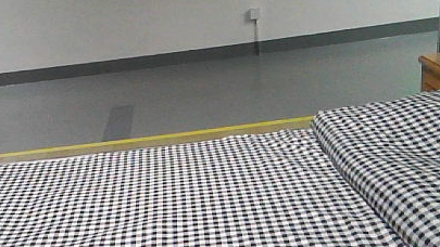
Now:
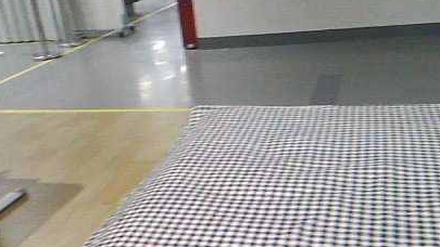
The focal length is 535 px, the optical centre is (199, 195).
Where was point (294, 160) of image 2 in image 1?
[57, 230]
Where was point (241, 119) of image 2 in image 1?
[0, 182]
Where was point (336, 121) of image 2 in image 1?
[107, 173]
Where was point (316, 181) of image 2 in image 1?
out of view
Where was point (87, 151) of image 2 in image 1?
out of view
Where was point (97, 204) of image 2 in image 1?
out of view
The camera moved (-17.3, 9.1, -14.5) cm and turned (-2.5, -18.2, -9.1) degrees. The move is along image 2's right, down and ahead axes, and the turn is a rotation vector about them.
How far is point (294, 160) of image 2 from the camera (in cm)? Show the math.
Match in image 1: (57, 230)
Lens distortion: small
With the camera's turn undone = (57, 230) rotated by (2.5, 18.2, 9.1) degrees = (228, 197)
Disparity in x = 228 - 294 = -66 px
Pixels from centre = 228 - 199 = 29 px
Depth = (focal length × move right - pixels from centre × move ahead) / disparity = (535 × (-17.3) - 29 × (-14.5)) / (-66) = (-9255.5 - (-420.5)) / (-66) = -8835 / (-66) = 133.9 cm
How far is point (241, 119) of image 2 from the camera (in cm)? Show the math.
Match in image 1: (0, 182)
Lens distortion: small
With the camera's turn undone = (0, 182) rotated by (2.5, 18.2, 9.1) degrees = (183, 144)
Disparity in x = 183 - 241 = -58 px
Pixels from centre = 183 - 199 = -16 px
Depth = (focal length × move right - pixels from centre × move ahead) / disparity = (535 × (-17.3) - (-16) × (-14.5)) / (-58) = (-9255.5 - 232) / (-58) = -9487.5 / (-58) = 163.6 cm
